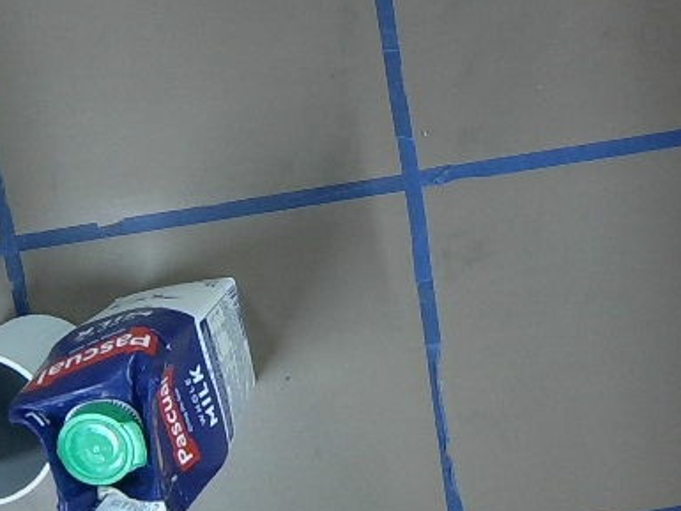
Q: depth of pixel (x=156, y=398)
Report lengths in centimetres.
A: 33 cm
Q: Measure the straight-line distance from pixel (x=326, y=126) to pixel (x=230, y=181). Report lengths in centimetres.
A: 7 cm
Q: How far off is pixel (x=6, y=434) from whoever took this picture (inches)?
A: 20 in
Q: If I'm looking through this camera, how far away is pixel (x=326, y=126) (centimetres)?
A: 49 cm
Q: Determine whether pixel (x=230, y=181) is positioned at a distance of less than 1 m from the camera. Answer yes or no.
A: yes
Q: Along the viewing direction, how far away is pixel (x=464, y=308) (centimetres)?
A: 50 cm
